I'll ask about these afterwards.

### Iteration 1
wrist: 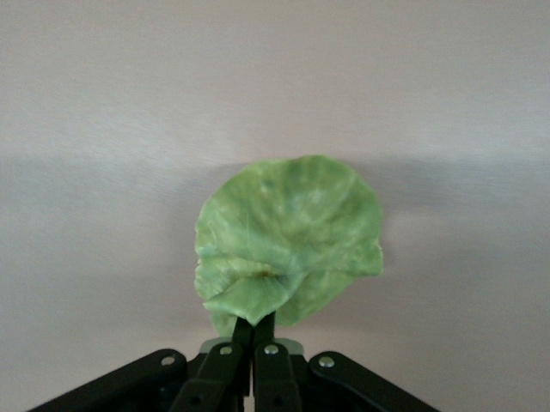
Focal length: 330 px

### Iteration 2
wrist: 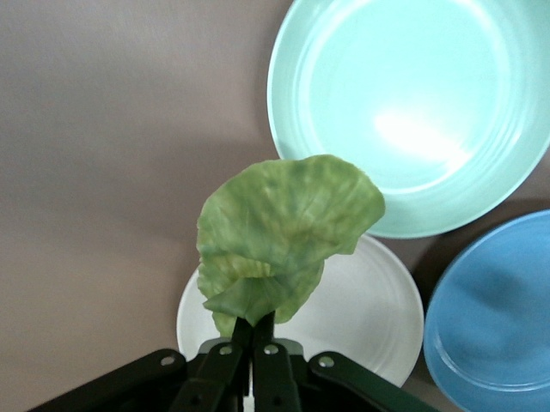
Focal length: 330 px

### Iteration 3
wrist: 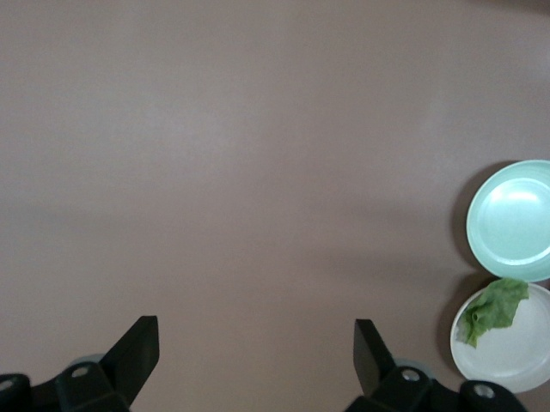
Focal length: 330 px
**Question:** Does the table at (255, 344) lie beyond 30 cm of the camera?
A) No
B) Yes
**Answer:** B

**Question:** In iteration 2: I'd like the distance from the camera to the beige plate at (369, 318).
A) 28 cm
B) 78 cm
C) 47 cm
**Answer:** A

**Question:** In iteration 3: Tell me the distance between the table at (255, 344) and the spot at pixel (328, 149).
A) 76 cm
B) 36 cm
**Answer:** B

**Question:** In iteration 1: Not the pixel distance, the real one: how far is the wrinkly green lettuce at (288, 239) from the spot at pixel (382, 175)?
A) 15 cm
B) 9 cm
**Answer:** B

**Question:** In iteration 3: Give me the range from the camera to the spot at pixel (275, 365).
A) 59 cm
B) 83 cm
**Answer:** A

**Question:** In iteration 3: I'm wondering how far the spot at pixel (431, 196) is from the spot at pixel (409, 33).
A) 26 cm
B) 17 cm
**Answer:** A

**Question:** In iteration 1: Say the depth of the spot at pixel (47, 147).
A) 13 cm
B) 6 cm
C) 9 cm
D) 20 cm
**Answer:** D

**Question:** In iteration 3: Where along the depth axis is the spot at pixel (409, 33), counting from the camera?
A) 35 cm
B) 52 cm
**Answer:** B

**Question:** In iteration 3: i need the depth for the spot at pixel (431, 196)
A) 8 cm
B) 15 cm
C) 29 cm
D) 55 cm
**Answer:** D

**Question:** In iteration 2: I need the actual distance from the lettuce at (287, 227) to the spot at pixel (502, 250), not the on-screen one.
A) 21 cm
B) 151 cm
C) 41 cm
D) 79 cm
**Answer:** A

